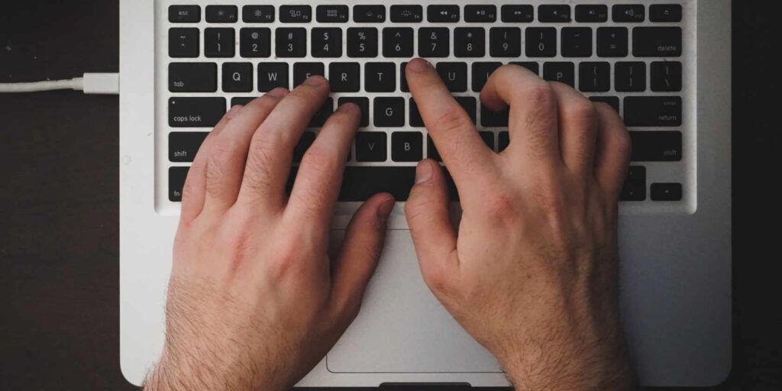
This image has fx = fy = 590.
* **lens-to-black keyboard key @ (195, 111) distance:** 311 mm
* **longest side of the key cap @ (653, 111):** 30 mm
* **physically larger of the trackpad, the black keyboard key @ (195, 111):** the trackpad
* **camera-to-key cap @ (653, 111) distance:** 311 mm
